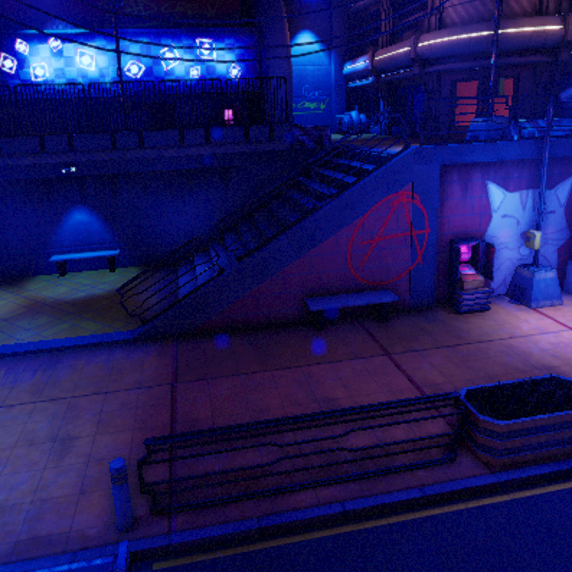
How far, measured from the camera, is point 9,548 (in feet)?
21.9

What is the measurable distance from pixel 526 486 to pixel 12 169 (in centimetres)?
1726

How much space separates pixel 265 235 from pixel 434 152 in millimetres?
5921

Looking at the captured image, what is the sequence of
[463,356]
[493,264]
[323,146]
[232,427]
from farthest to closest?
[323,146]
[493,264]
[463,356]
[232,427]

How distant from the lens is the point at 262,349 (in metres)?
11.8

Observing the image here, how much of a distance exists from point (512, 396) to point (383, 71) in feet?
68.8

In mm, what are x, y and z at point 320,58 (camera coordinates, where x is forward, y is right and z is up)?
(28939, 2290, 15160)

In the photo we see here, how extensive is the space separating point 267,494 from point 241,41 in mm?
21042

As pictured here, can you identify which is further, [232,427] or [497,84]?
[497,84]

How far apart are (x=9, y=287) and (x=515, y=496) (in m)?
16.1

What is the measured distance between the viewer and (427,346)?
1175 centimetres

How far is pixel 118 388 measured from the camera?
33.6 feet

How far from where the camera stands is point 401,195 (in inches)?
495

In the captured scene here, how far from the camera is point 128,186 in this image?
16855 mm

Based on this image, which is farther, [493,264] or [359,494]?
[493,264]

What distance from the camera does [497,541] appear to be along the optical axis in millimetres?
7034

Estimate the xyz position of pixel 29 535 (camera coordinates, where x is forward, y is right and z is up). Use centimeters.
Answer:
(686, -364, -346)

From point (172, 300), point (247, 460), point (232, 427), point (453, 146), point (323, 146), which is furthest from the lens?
point (323, 146)

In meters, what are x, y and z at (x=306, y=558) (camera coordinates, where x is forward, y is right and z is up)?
(6.78, 0.24, -3.59)

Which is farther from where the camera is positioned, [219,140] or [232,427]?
[219,140]

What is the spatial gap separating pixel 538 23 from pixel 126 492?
2061 cm

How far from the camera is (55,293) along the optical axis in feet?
50.7

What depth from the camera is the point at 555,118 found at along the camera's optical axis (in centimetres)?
1386
